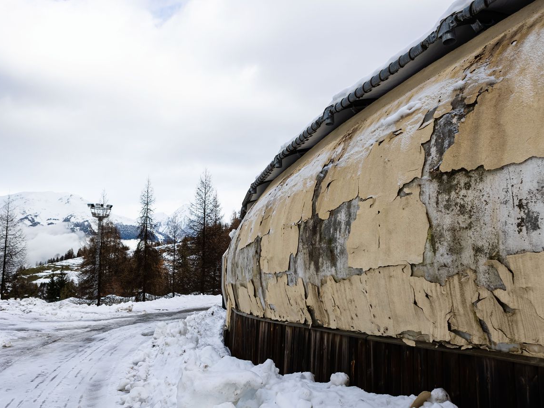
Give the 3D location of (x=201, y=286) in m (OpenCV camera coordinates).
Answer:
(-5.52, 6.52, 28.24)

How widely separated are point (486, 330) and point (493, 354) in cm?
16

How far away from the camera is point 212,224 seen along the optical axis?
101 feet

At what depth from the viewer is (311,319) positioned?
13.7 ft

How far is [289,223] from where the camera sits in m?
4.64

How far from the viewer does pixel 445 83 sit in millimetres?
2912

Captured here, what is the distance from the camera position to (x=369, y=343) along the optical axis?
10.7 ft

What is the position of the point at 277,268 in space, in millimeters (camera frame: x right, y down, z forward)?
(79, 870, 4804)

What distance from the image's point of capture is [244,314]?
7.15 m

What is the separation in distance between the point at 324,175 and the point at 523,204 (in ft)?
7.90

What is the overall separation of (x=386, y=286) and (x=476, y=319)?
2.42 ft

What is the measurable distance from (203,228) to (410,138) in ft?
91.7

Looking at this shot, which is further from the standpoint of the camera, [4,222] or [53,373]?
[4,222]

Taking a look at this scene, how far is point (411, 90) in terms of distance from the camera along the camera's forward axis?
3.58m

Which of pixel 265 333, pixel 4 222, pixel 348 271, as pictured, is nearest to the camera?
pixel 348 271

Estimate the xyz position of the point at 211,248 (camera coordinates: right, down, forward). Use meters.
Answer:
(-4.92, 3.62, 29.37)

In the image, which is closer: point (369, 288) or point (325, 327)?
point (369, 288)

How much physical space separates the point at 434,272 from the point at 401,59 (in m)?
2.23

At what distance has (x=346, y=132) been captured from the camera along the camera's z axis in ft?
15.5

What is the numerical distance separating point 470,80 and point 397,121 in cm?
71

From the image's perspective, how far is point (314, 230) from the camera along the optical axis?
3.93 meters

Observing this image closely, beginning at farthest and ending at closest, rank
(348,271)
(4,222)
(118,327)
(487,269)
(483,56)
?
1. (4,222)
2. (118,327)
3. (348,271)
4. (483,56)
5. (487,269)

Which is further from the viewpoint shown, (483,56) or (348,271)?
(348,271)
